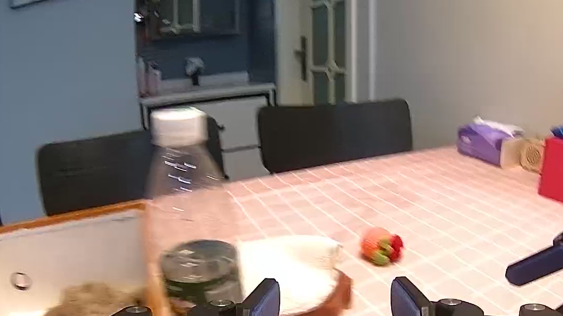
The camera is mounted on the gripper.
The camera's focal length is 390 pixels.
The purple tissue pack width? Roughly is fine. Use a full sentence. For the purple tissue pack, the width is 9 cm.
